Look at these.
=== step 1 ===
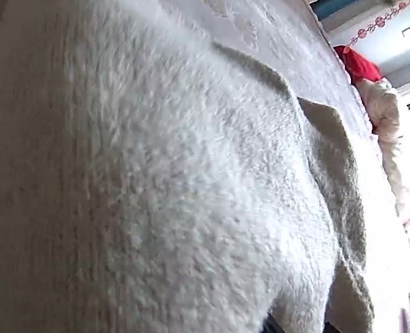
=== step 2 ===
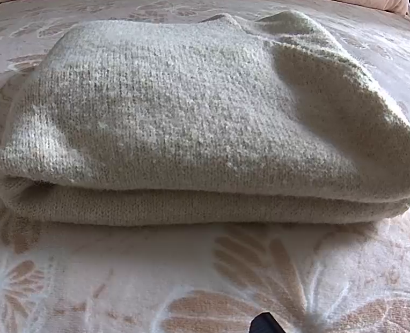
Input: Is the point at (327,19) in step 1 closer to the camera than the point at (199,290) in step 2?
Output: nope
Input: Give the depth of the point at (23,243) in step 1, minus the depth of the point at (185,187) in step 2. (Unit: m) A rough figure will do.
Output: -0.09 meters
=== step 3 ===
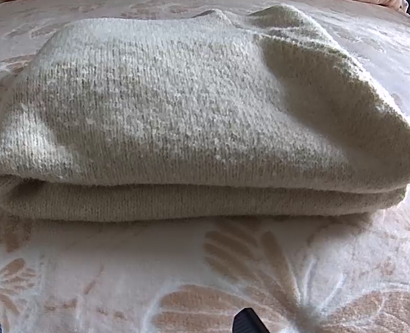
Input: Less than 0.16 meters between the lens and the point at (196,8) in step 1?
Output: nope
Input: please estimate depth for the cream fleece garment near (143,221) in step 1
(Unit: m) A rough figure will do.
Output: 0.08 meters
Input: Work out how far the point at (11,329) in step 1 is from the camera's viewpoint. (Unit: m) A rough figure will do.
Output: 0.06 meters
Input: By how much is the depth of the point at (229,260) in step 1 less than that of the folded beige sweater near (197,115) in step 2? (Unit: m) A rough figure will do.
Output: 0.06 meters
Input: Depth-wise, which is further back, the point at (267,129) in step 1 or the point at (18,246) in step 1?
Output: the point at (267,129) in step 1
